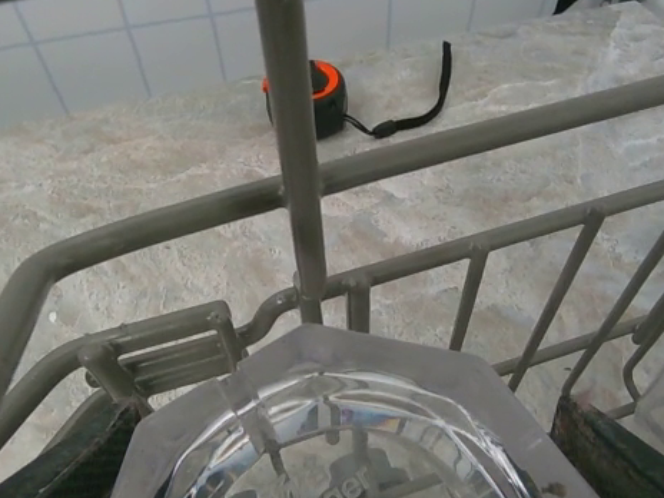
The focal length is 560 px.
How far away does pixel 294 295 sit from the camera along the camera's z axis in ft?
0.388

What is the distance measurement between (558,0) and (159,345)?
559mm

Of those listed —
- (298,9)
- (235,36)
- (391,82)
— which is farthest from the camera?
(235,36)

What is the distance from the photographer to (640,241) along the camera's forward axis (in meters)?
0.321

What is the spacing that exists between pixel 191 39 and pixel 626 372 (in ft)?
1.299

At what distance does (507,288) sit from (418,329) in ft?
0.184

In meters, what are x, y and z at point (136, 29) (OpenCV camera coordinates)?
(-0.155, -0.174, 0.435)

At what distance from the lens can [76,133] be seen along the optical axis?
396 mm

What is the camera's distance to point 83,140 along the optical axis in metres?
0.390

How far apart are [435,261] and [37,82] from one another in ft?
1.430

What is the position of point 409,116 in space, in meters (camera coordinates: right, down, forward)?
(0.056, -0.095, 0.396)

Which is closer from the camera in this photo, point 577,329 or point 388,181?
point 577,329

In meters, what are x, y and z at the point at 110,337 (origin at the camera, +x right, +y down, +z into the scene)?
(-0.045, 0.018, 0.113)

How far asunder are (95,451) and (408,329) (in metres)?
0.224

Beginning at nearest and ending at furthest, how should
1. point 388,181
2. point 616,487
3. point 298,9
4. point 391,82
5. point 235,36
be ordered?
1. point 298,9
2. point 616,487
3. point 388,181
4. point 391,82
5. point 235,36

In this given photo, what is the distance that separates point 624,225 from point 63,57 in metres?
0.423

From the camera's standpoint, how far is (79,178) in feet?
1.207

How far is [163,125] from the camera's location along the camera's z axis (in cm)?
39.9

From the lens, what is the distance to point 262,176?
36.4 cm

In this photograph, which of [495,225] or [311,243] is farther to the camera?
[495,225]

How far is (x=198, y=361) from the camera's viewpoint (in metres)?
0.122

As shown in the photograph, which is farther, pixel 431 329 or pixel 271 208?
pixel 431 329

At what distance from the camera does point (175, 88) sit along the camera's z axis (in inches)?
19.09
